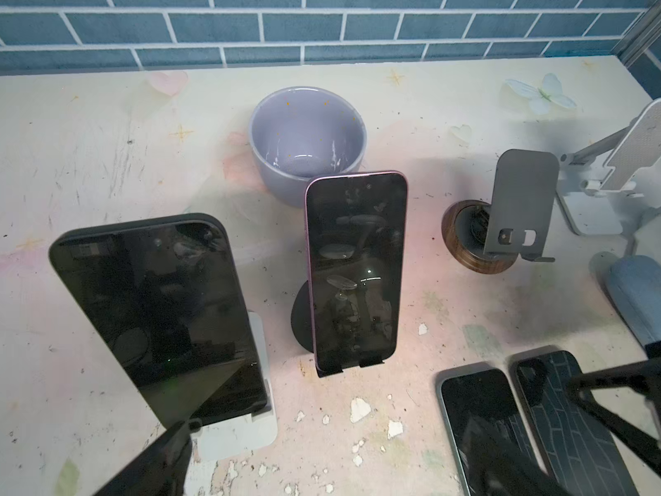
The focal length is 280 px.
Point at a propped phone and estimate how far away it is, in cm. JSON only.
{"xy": [354, 207], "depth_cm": 18.2}
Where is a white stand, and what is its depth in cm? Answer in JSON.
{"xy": [238, 435], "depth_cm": 23.5}
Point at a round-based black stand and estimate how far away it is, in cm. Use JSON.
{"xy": [302, 311], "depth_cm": 28.5}
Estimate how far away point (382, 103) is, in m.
0.417
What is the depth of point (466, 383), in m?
0.266
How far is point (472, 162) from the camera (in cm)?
38.8
